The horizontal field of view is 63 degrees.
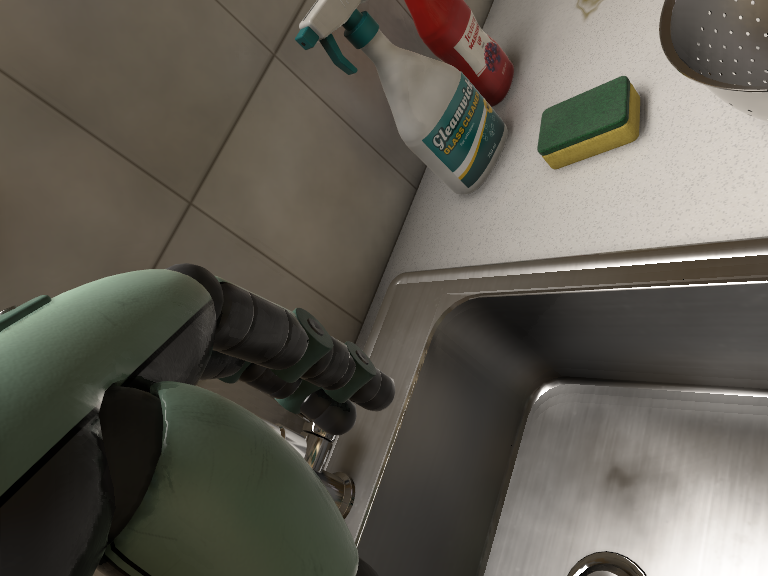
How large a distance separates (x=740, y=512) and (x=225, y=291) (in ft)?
1.859

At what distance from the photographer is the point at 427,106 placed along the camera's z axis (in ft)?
2.208

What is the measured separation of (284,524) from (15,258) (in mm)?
522

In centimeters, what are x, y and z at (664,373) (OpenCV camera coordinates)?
(27.8, 8.5, 62.4)

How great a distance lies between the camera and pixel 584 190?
62.0cm

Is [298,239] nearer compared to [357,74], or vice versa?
[298,239]

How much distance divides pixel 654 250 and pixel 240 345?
0.470 meters

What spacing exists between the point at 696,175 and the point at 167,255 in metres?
0.481

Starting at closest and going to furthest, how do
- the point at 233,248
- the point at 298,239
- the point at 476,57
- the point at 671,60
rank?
the point at 671,60 < the point at 233,248 < the point at 298,239 < the point at 476,57

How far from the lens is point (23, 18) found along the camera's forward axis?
524 millimetres

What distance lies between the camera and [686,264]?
498mm

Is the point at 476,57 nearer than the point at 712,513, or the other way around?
the point at 712,513

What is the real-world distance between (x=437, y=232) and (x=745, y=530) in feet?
1.389

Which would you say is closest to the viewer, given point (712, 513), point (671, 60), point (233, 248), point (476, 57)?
point (671, 60)

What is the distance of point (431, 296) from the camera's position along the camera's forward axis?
2.269ft

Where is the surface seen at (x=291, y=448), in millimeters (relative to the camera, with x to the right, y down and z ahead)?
(-13, 22, 86)

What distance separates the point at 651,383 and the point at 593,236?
0.595 feet

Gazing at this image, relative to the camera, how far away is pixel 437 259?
723 millimetres

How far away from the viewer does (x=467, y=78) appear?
779 mm

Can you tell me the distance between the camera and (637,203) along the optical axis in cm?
56.7

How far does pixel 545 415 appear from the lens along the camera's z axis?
28.38 inches

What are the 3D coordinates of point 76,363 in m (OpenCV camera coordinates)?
(-0.036, 0.009, 0.074)

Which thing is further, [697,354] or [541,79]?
[541,79]
